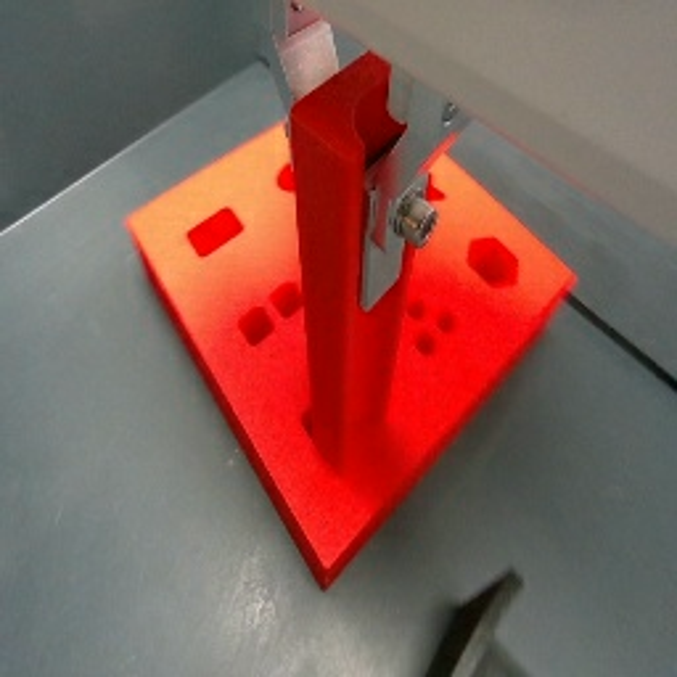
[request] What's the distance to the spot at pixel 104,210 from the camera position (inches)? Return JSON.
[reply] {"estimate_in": 14.3}
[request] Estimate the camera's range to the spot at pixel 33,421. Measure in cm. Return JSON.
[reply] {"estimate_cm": 27.6}
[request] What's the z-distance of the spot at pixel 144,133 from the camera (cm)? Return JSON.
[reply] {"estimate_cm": 40.6}
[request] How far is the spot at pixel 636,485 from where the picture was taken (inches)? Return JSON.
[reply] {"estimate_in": 10.8}
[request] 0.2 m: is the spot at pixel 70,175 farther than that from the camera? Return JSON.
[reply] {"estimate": true}
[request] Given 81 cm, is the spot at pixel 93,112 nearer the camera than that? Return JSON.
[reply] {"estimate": true}
